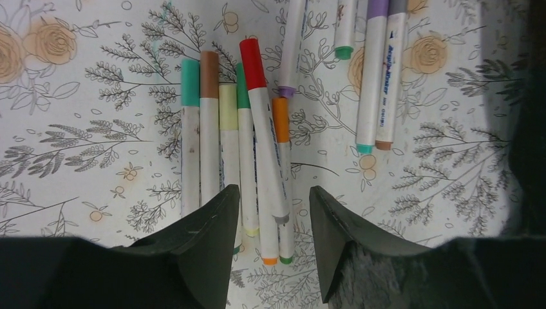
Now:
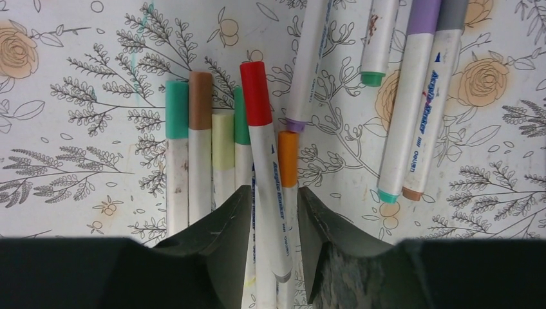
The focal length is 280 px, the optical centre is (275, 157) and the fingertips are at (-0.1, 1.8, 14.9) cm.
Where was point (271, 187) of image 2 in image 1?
[269, 139]
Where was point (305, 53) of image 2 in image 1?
[290, 34]
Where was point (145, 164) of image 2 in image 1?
[163, 132]
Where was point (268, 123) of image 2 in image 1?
[264, 87]
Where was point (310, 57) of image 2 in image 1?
[294, 37]
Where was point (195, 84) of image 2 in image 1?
[205, 60]
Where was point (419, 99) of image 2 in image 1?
[381, 67]
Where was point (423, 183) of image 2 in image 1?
[391, 133]
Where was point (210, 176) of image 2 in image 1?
[218, 138]
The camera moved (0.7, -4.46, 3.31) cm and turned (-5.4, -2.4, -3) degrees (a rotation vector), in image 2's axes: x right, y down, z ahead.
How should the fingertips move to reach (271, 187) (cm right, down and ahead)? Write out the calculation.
Match in image 1: (269, 139)
Lens distortion: small
Without the rotation = (269, 139) rotated by (5.4, 2.4, 3) degrees = (282, 112)
Parallax in y = 112 − 187 = -75 px
Pixels from centre = 112 − 157 = -45 px
Depth = (focal length × move down − pixels from centre × move ahead) / parallax = (280 × (-4.46) − (-45) × 3.31) / (-75) = (-1248.8 − (-148.95)) / (-75) = -1099.85 / (-75) = 14.7 cm
Right of the camera = (x − centre x) × depth / focal length = (271 − 275) × 14.7 / 280 = -0.2 cm
Down from the camera = (y − centre y) × depth / focal length = (187 − 157) × 14.7 / 280 = 1.6 cm
Offset = (right, down, depth) − fingertips = (-0.2, 1.6, 14.7) − (-0.1, 1.8, 14.9) = (-0.1, -0.2, -0.2) cm
Would closing now pinch that exact spot? yes
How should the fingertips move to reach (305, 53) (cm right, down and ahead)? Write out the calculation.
Match in image 1: (290, 34)
Lens distortion: small
Without the rotation = (290, 34) rotated by (5.4, 2.4, 3) degrees = (310, 2)
Parallax in y = 2 − 53 = -51 px
Pixels from centre = 2 − 157 = -155 px
Depth = (focal length × move down − pixels from centre × move ahead) / parallax = (280 × (-4.46) − (-155) × 3.31) / (-51) = (-1248.8 − (-513.05)) / (-51) = -735.75 / (-51) = 14.4 cm
Right of the camera = (x − centre x) × depth / focal length = (305 − 275) × 14.4 / 280 = 1.5 cm
Down from the camera = (y − centre y) × depth / focal length = (53 − 157) × 14.4 / 280 = -5.3 cm
Offset = (right, down, depth) − fingertips = (1.5, -5.3, 14.4) − (-0.1, 1.8, 14.9) = (1.6, -7.1, -0.5) cm
Would closing now pinch that exact spot? no
